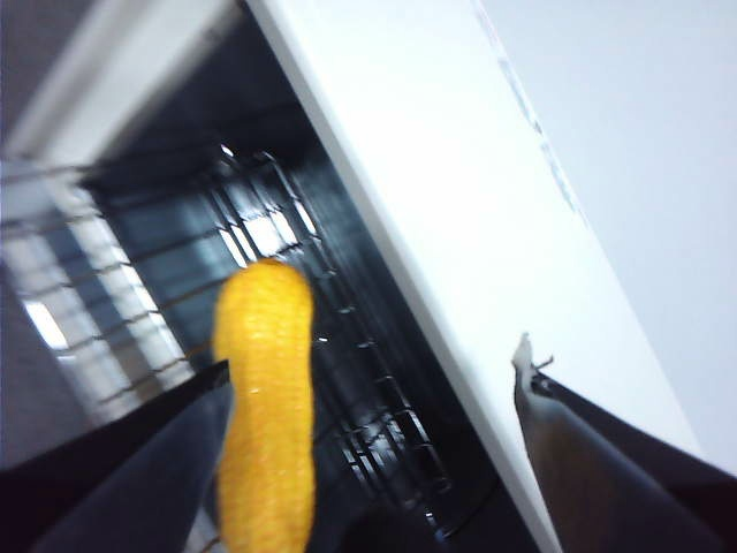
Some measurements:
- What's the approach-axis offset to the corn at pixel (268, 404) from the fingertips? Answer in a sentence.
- The forward offset of the corn at pixel (268, 404) from the gripper's fingertips along the gripper's pointing direction is 5.7 cm.
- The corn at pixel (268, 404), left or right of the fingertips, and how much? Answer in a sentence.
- Lining my fingers up with the corn at pixel (268, 404) takes a sideways move of 4.3 cm left.
